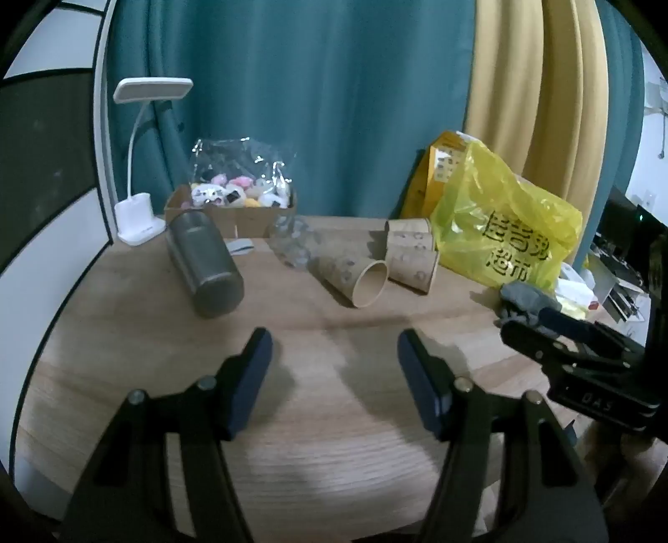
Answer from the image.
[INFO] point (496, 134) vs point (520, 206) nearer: Point (520, 206).
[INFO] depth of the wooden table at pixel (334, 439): 0.198 m.
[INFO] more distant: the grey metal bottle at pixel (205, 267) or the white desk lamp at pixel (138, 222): The white desk lamp.
